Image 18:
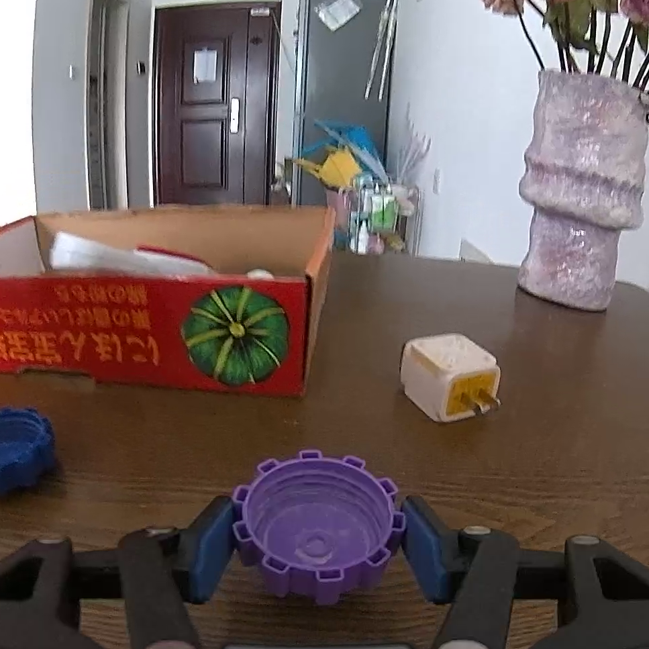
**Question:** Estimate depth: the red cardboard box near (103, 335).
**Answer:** Estimated at 0.266 m.

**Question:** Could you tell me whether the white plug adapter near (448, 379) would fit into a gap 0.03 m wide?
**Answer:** No.

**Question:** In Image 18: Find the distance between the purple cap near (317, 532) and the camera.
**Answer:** It's about 0.137 m away.

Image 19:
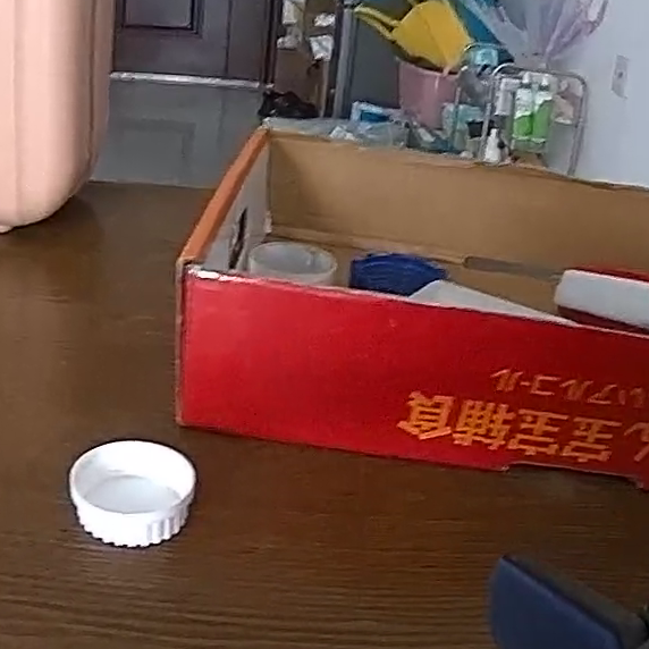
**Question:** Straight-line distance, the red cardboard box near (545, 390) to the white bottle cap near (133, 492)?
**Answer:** Estimated: 0.152 m.

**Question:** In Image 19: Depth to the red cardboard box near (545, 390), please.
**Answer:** About 0.295 m.

